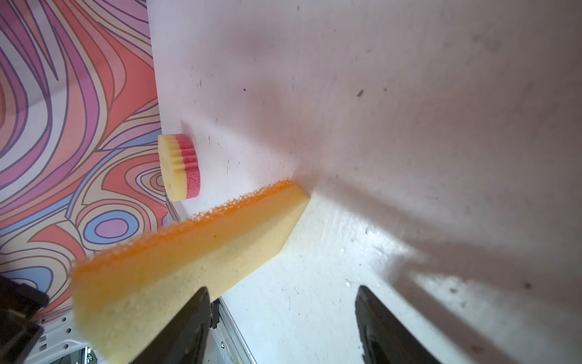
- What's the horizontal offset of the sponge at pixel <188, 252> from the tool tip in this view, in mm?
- That's 40mm to the left.
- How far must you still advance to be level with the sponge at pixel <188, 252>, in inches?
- 0.3in in the pointing direction.
